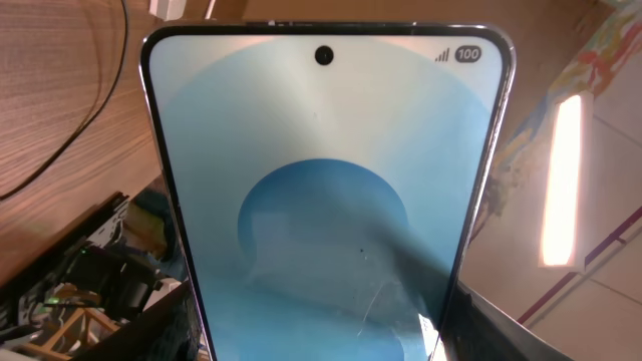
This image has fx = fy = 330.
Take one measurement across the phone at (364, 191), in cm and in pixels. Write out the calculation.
Actual size ≈ 7.4 cm
Edge pixels: (169, 191), (480, 191)
Size in pixels = 480 − 169 = 311 px
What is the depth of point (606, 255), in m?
2.27
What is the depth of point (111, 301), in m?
0.47
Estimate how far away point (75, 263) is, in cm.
48.3
